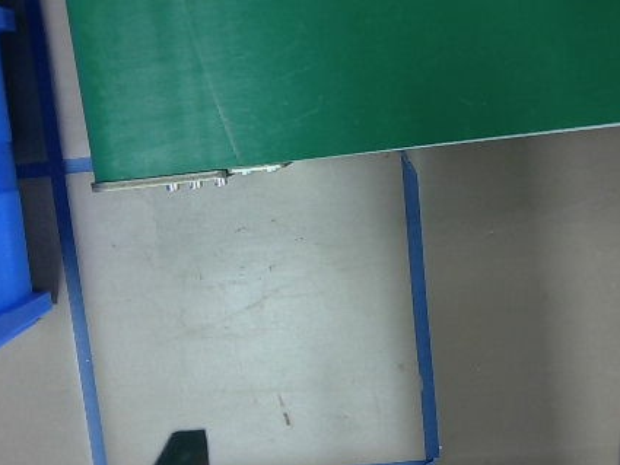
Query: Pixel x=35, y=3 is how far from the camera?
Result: 45.8 cm
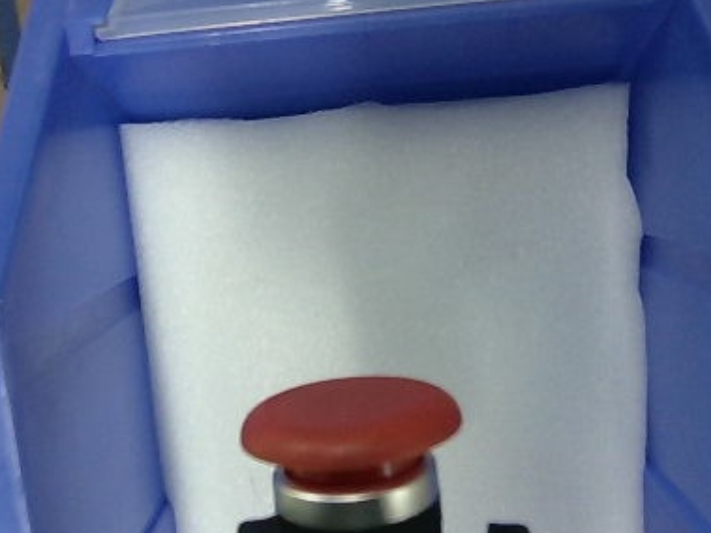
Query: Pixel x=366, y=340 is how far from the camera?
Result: 30.1 cm
